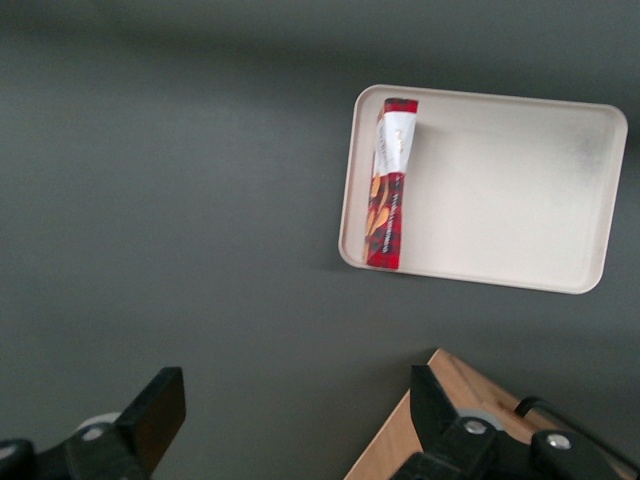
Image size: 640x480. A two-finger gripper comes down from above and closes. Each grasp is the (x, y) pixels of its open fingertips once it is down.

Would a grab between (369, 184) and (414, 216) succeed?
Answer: Yes

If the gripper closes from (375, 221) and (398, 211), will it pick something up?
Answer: No

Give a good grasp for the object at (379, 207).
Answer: [[367, 186], [419, 184]]

